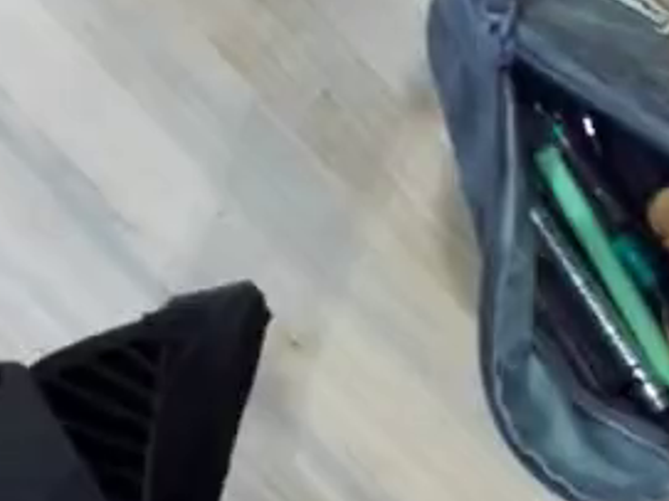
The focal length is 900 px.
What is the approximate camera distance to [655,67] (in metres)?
0.29

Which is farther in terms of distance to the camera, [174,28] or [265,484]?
[265,484]

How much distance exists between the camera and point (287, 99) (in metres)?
0.41

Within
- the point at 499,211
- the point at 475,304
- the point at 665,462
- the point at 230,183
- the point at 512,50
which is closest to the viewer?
the point at 512,50

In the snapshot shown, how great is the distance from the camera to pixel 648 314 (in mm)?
341

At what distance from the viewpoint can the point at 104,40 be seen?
1.408 feet

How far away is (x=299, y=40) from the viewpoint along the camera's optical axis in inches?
15.64

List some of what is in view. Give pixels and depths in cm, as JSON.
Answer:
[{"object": "pens", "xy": [618, 282], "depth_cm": 34.1}]

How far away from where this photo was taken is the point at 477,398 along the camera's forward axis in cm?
40.8

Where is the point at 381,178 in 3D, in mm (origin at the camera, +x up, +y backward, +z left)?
(32, -400, -21)

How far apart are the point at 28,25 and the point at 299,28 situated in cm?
13.3

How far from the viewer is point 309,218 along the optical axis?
416 millimetres

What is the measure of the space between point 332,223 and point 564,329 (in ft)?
0.38

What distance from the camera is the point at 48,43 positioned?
0.44 metres

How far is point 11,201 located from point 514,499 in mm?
282

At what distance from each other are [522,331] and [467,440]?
0.379ft

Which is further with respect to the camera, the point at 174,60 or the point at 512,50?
the point at 174,60

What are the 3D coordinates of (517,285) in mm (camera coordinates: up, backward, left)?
(-12, -309, -64)
